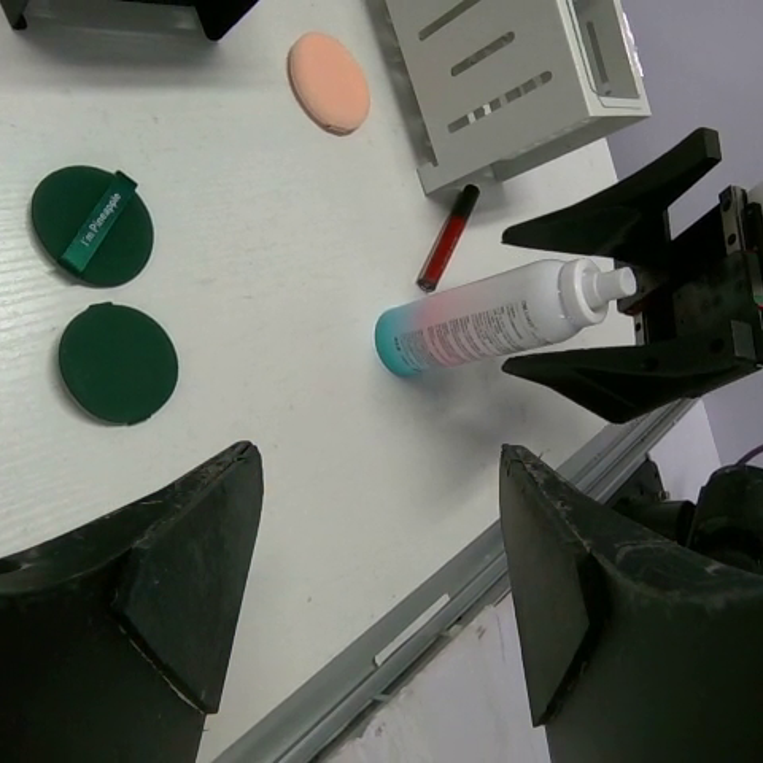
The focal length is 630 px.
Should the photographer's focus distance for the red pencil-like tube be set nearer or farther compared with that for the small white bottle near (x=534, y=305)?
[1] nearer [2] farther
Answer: 2
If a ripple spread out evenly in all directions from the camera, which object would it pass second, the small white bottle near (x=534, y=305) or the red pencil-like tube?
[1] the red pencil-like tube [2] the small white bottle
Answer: 1
